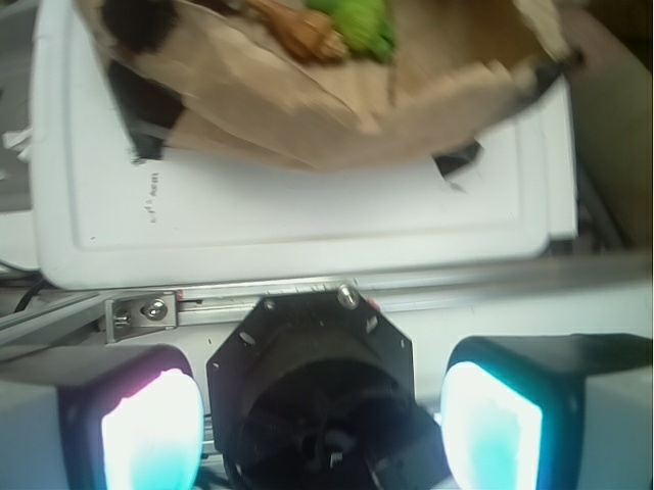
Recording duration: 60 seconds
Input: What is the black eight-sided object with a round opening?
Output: It looks like a mounting plate or base fixed to the metal frame.
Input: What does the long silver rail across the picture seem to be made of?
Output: It seems to be made of metal.
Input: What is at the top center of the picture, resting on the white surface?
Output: An open brown paper bag or box
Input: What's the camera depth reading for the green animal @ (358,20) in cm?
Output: 24.4
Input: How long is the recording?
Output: The recording is 60 seconds long.
